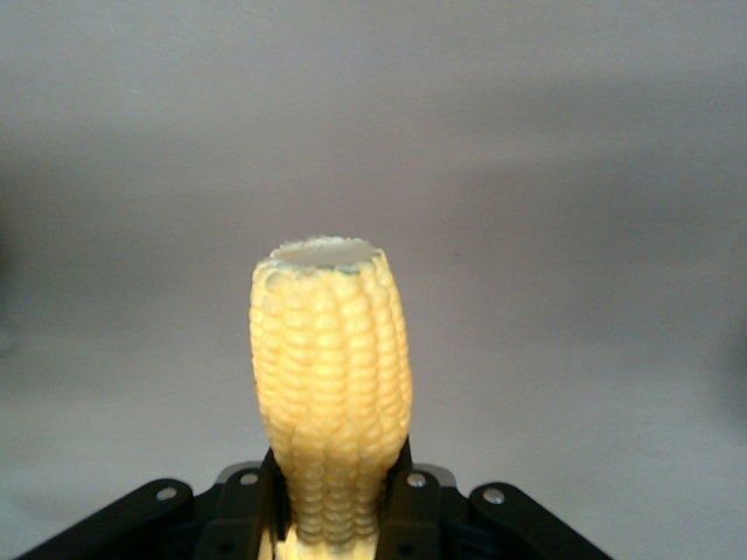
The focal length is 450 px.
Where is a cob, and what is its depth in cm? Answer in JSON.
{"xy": [330, 362], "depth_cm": 10.3}
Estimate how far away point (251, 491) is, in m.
0.112
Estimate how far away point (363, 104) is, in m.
0.334
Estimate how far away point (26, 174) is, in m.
0.372
